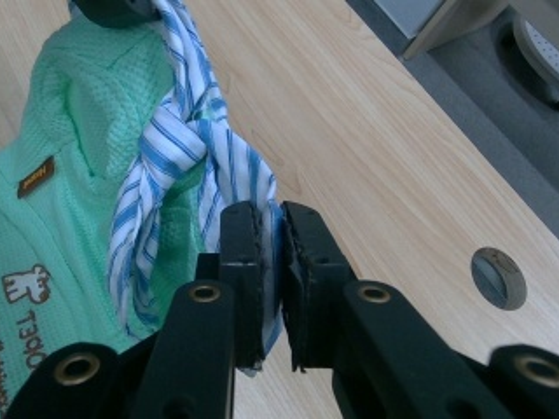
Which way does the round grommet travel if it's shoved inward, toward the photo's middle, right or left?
left

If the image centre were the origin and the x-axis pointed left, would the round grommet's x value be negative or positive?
negative

